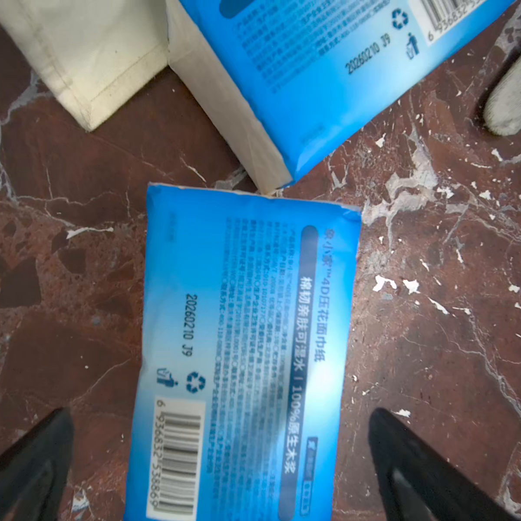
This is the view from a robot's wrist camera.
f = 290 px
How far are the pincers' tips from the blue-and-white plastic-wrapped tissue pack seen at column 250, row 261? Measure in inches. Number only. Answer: 2.2
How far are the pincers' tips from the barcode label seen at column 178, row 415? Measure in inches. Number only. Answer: 1.1
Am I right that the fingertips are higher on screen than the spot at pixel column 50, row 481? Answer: yes
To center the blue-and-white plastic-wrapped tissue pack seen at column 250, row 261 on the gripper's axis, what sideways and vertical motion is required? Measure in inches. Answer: right by 0.4 / up by 1.4
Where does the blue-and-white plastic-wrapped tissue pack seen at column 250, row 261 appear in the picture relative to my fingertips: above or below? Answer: above
